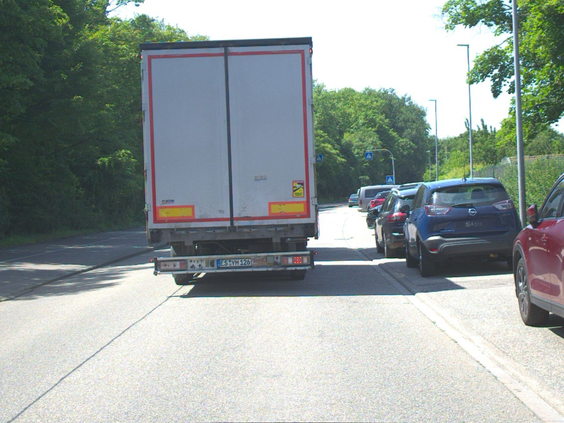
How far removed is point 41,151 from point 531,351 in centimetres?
3602

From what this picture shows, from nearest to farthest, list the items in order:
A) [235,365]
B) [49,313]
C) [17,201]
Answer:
1. [235,365]
2. [49,313]
3. [17,201]

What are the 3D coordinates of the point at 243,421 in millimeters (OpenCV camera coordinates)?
(-259, 1381, 8003)

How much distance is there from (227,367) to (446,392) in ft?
7.41

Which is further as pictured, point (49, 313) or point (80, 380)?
point (49, 313)

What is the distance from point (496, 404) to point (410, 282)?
10.9 metres

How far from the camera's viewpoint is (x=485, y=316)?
13.9 m

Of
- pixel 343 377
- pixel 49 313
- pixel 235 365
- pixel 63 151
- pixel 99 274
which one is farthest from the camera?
pixel 63 151

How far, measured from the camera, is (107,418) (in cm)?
820

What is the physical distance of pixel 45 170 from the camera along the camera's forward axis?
45319mm

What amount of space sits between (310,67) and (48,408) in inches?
368

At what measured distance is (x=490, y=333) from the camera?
40.3 ft

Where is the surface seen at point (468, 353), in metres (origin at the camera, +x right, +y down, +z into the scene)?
(1.72, 1.30, 11.10)

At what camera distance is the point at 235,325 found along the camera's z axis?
45.0ft

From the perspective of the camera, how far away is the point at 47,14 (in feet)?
111

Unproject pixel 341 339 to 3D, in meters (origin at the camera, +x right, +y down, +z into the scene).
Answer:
(0.60, 1.29, 12.24)

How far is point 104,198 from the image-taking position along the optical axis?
189ft

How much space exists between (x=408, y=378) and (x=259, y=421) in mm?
2095

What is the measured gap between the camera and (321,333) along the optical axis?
1276cm

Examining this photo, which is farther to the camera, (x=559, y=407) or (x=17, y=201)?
(x=17, y=201)

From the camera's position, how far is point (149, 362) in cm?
1087

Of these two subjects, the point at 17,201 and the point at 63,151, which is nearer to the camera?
the point at 17,201

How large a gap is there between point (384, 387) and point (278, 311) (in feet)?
19.9
